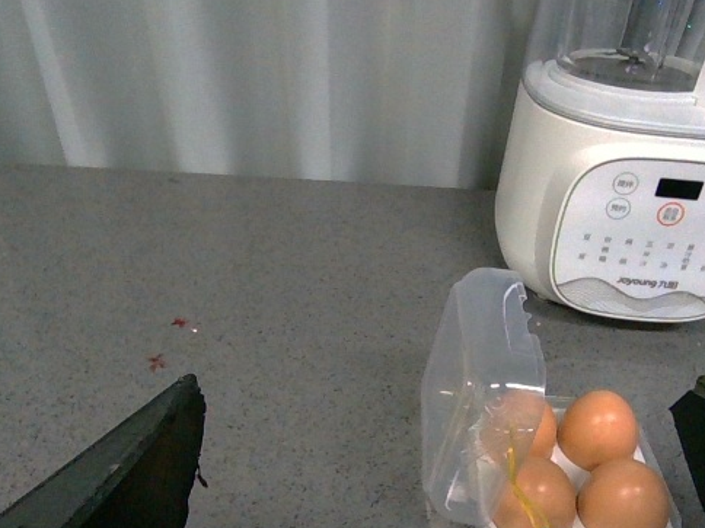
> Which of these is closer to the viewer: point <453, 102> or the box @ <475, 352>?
box @ <475, 352>
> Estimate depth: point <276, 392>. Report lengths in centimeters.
40.3
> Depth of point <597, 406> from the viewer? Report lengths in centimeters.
31.6
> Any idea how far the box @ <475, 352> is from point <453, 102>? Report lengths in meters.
0.469
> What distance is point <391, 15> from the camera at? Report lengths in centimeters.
62.0
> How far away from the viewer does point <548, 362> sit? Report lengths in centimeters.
43.5
